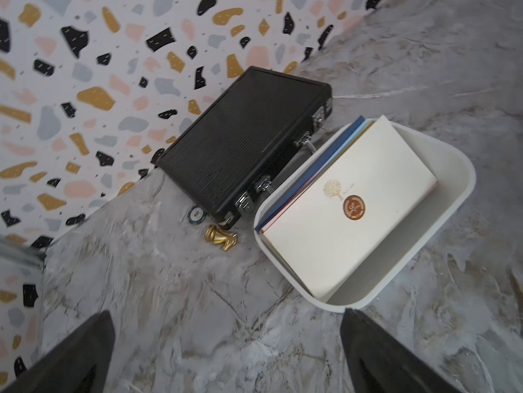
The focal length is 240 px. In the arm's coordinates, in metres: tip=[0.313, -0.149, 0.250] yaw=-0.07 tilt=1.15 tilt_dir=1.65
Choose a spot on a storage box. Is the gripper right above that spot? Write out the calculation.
Storage box: at (455, 172)
Spot straight below the gripper: (296, 363)
Gap right in the picture: about 0.217 m
Gap up in the picture: about 0.162 m
Picture right, in the arm's axes = (cos(yaw), sin(yaw)) = (cos(-0.07), sin(-0.07)) = (0.998, -0.070)
Picture up, in the arm's axes = (-sin(yaw), cos(yaw)) = (0.070, 0.998)
Move = gap right * picture right + gap up * picture up = 0.217 * (0.998, -0.070) + 0.162 * (0.070, 0.998) = (0.228, 0.146) m
Goal = tip + move = (0.313, -0.149) + (0.228, 0.146) = (0.541, -0.003) m
Distance to move = sqrt(0.228^2 + 0.146^2) = 0.271 m
Lined up (within 0.02 m)? 0.271 >= 0.02, so no
